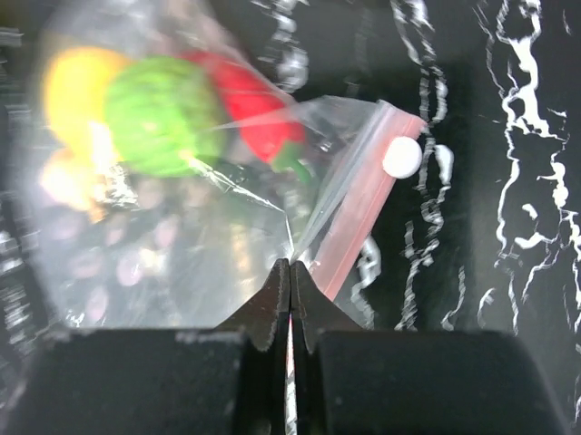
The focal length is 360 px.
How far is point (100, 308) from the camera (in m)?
0.336
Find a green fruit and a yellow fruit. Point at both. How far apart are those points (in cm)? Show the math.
Green fruit: pixel (164, 113), depth ≈ 22.2 cm
Yellow fruit: pixel (79, 74), depth ≈ 22.9 cm
Gap across the image ≈ 6.5 cm
Depth gap = 22.9 − 22.2 = 0.7 cm
Distance = √(gap across the image² + depth gap²) = √(6.5² + 0.7²) = 6.5 cm
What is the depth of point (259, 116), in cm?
23.7
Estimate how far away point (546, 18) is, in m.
0.216
